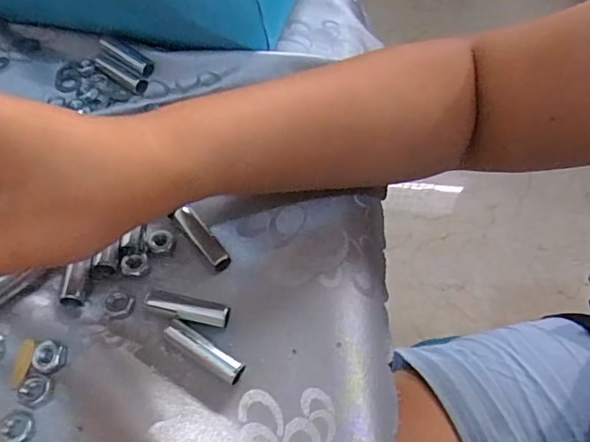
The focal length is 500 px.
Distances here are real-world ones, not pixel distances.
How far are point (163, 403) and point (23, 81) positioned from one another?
0.775 feet

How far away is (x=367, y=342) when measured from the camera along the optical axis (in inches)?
9.36

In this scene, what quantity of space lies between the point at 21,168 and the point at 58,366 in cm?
9.9

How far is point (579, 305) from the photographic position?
1.124 metres

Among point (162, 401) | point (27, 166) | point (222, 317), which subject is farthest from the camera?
point (222, 317)

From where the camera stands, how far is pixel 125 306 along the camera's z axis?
235 millimetres

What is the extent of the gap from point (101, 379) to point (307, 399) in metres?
0.089

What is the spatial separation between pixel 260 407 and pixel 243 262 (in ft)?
0.240

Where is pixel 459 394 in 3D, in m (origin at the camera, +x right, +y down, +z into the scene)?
(0.109, 0.115, 0.329)

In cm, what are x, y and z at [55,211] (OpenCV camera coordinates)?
(-8.0, -0.3, 16.5)

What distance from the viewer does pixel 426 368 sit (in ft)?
1.175

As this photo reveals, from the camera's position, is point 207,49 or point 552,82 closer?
point 552,82

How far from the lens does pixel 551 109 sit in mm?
287

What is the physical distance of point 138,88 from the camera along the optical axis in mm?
317

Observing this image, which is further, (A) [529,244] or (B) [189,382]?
(A) [529,244]

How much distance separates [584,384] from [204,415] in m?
0.274

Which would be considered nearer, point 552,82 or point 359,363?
point 359,363

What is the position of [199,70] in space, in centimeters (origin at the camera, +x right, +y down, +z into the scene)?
(-6.2, -9.8, 32.3)

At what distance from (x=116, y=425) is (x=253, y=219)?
0.397 feet

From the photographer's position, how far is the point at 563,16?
0.275 m

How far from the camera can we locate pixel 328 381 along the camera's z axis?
0.729 feet

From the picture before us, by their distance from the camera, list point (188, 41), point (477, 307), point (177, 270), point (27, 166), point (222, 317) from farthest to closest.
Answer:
point (477, 307) → point (188, 41) → point (177, 270) → point (222, 317) → point (27, 166)

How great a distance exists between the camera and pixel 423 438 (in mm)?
305
